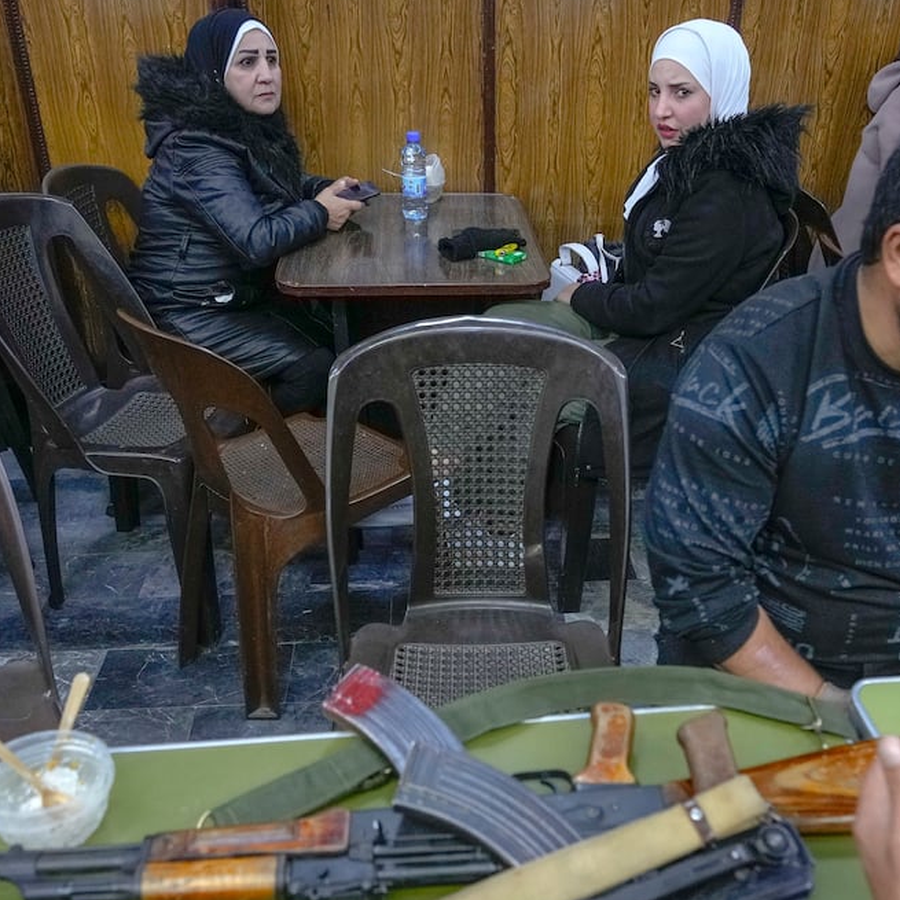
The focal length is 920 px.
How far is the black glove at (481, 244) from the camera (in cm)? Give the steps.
Endpoints: (437, 244), (526, 244)
True size ≈ 33.6 cm
Size in pixels = 526 - 437 = 89 px
Distance from the camera = focal length * true size / size in pixels = 920 * 33.6 / 89 = 347.3 cm
